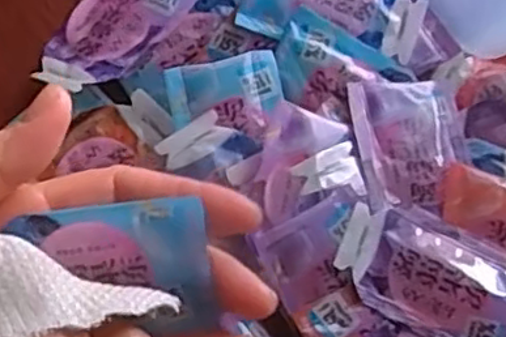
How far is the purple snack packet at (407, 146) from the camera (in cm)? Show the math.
Edge pixels: (407, 82), (407, 208)
Actual span ≈ 5.3 cm
Apparent span = 208 - 82 = 126 px
Focal length ≈ 790 px
Depth = focal length × actual span / apparent span = 790 × 5.3 / 126 = 33.2 cm
